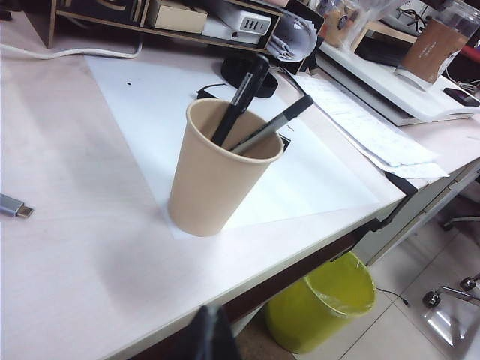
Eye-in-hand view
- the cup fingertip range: 15 cm.
